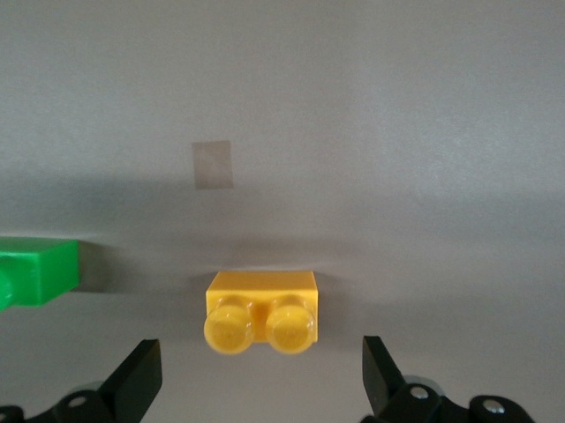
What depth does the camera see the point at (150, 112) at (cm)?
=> I'd say 20.7 centimeters.
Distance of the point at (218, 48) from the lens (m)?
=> Roughly 0.203 meters from the viewpoint.
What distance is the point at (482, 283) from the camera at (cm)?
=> Approximately 22.5 centimeters.
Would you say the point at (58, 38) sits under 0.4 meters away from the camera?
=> yes
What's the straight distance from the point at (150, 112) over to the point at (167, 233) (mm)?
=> approx 75 millimeters
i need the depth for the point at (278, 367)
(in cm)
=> About 23.0 centimeters.
